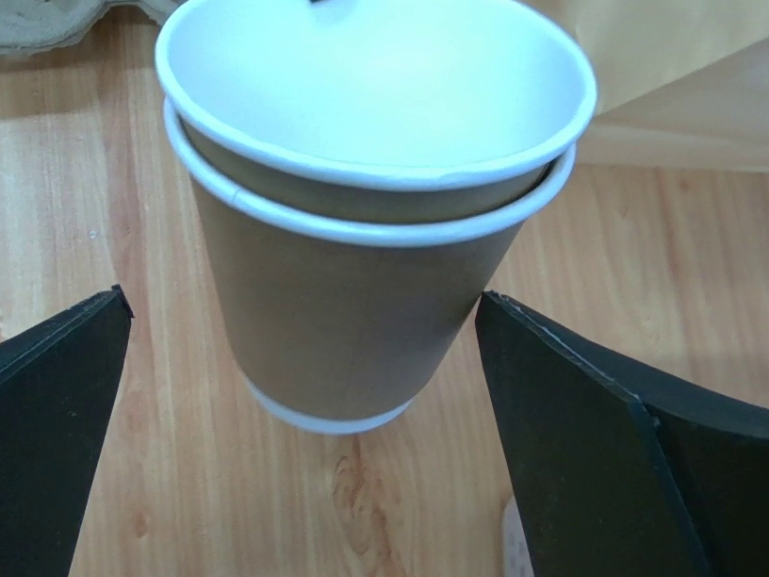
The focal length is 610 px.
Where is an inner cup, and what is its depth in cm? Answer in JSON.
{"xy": [404, 86], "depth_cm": 16.2}
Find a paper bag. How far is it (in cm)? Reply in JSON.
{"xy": [730, 4], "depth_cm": 22.5}
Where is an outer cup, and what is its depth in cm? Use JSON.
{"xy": [345, 293], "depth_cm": 11.6}
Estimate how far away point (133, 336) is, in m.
0.281
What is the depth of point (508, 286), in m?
0.337
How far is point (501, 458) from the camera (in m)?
0.320
